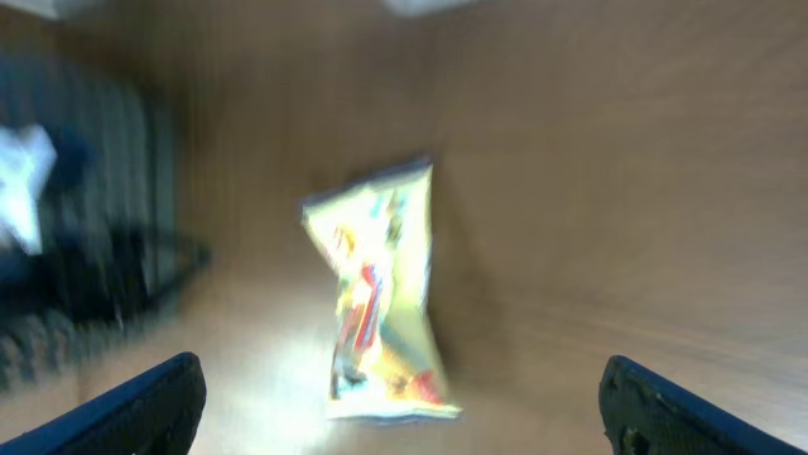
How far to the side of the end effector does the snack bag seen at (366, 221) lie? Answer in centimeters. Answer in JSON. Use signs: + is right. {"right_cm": -3.2}
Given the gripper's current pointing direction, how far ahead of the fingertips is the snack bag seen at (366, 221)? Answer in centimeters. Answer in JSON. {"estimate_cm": 26.6}
